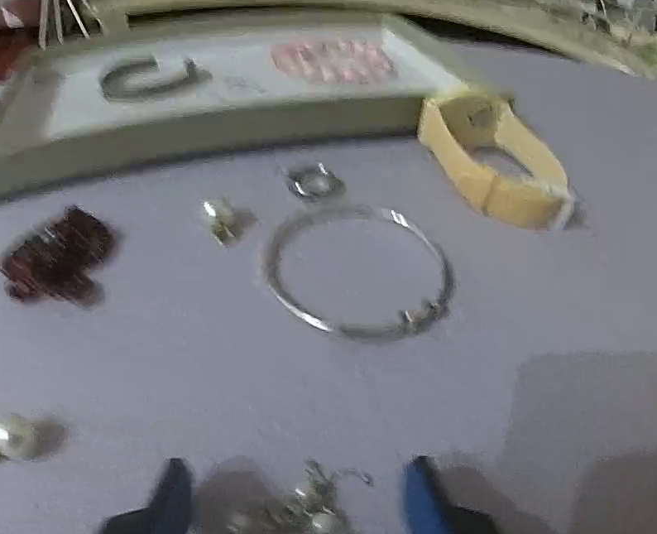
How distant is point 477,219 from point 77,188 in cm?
18.4

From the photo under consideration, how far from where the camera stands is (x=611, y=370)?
16.1 centimetres

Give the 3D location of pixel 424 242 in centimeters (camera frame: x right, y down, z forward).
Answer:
(3.9, -1.0, 20.2)

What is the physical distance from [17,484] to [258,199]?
0.483 feet

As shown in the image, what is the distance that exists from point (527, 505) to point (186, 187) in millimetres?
184

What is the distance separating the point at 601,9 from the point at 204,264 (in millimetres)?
1008

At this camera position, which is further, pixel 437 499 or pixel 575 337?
pixel 575 337

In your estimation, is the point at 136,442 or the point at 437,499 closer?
the point at 437,499

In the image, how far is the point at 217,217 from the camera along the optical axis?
19.6 centimetres

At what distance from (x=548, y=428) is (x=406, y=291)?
69mm

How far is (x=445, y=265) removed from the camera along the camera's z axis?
19.1 centimetres

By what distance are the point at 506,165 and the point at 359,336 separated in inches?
6.05

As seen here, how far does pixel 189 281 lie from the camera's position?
176 millimetres

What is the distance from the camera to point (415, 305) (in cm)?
17.5

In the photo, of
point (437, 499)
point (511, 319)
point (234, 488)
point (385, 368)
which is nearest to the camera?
point (437, 499)

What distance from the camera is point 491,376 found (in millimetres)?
155

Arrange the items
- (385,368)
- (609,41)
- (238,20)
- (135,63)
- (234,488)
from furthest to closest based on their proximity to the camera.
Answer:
(609,41) → (238,20) → (135,63) → (385,368) → (234,488)

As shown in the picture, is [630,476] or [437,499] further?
[630,476]

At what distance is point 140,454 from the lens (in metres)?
0.125

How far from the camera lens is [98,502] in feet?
0.368

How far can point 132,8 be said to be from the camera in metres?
0.585

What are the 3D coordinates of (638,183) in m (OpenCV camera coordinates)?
(0.195, -0.060, 0.277)

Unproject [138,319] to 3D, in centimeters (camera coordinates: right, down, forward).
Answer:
(-6.3, 1.6, 16.1)
